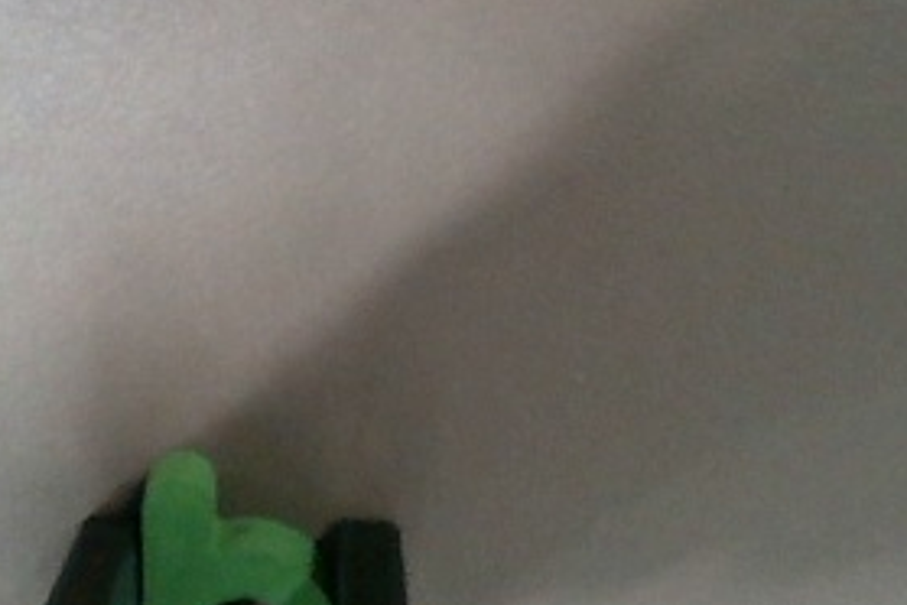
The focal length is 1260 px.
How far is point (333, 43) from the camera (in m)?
0.142
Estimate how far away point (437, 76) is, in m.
0.142
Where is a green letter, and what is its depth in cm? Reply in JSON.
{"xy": [216, 603], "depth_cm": 14.4}
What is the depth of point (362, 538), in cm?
15.0
